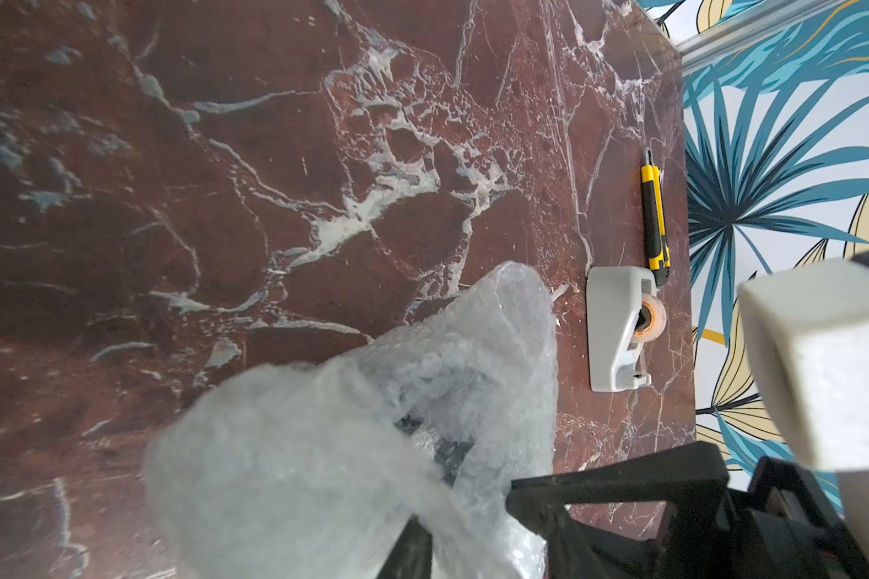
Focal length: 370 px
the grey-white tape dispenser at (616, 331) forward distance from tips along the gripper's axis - 248 millimeters
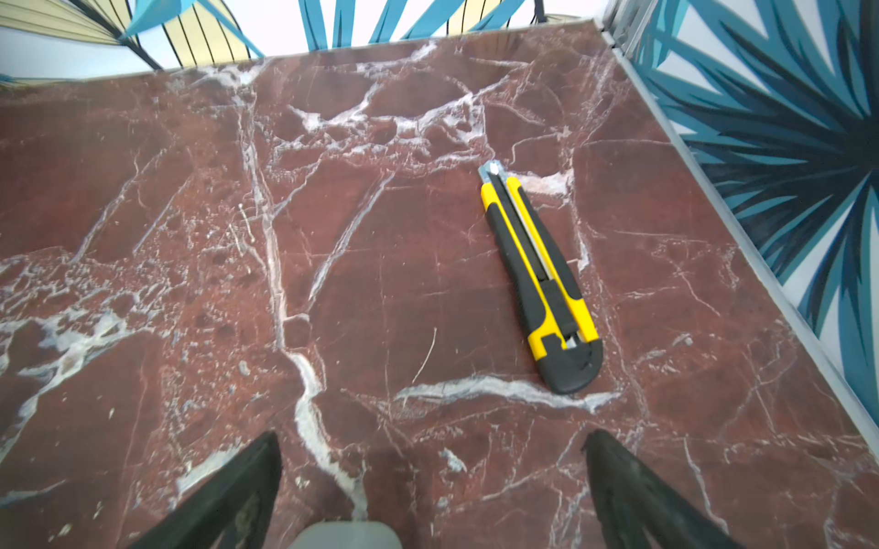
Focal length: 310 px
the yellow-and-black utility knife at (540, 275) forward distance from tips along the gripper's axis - 111 millimeters
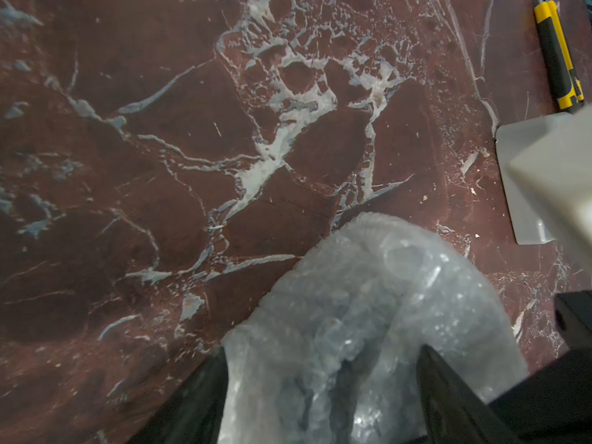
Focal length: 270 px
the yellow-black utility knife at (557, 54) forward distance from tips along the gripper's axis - 306 millimeters
